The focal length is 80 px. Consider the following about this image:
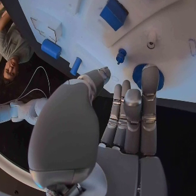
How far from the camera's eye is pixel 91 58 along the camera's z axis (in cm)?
20.0

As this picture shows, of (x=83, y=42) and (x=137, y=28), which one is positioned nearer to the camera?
(x=137, y=28)

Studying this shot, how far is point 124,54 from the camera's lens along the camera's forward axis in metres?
0.13

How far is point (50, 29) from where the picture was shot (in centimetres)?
11.9

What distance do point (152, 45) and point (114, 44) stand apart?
0.07 meters

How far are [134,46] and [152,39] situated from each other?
0.130 feet

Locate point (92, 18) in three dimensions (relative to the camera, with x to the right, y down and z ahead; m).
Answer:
(-0.007, -0.089, 0.091)

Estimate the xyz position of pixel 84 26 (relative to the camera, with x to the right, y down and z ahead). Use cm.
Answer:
(-2.1, -9.6, 11.3)

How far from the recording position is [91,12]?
81 mm

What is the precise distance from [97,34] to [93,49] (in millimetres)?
45

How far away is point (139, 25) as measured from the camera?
0.07 m

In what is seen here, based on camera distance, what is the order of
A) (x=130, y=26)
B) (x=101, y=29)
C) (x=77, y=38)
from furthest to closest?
(x=77, y=38), (x=101, y=29), (x=130, y=26)

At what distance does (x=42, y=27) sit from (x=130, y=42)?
0.575ft

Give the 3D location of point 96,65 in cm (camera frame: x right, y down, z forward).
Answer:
(-0.4, -7.3, 21.9)

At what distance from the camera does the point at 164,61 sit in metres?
0.09

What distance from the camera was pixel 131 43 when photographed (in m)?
0.10

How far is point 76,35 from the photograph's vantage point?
145 mm

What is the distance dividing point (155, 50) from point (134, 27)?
1.65 inches

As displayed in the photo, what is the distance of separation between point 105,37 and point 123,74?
0.10 metres

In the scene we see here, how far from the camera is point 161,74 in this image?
11.1cm

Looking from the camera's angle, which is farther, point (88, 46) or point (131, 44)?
point (88, 46)

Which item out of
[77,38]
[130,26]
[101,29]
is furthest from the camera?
[77,38]

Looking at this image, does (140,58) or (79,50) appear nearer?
(140,58)
